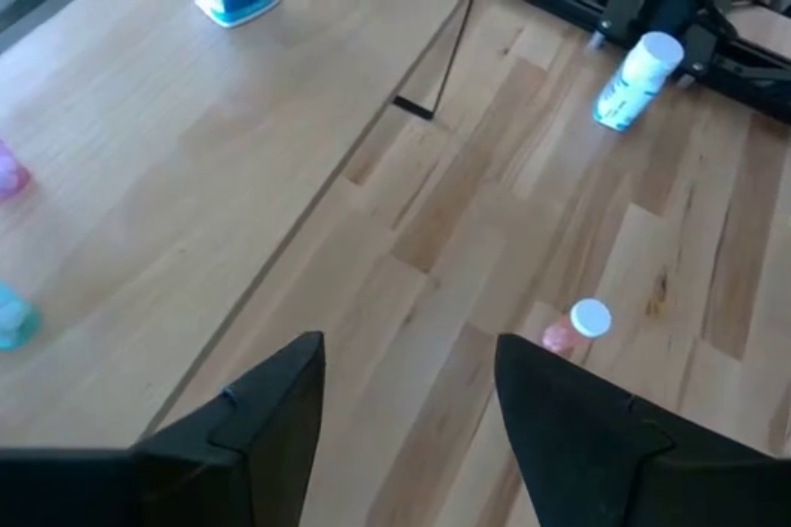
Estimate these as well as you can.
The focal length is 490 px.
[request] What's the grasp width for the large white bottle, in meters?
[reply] 0.041 m
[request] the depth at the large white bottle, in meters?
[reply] 0.424 m
